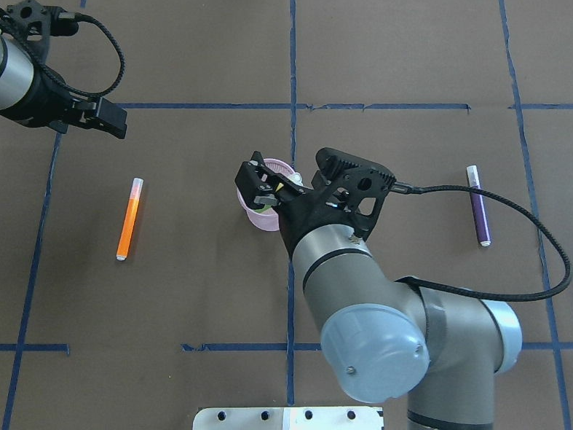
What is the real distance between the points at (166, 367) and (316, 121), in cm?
45.8
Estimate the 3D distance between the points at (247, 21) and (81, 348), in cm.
62.5
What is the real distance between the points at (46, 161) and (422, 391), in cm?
70.7
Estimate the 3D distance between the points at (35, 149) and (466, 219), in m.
0.729
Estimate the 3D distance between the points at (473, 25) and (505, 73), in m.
0.117
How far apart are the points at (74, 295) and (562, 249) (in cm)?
77.0
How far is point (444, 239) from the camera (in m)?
0.818
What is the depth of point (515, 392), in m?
0.735
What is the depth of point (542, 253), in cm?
81.2
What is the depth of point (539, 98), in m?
0.901
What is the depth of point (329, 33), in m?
0.954
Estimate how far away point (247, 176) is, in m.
0.568
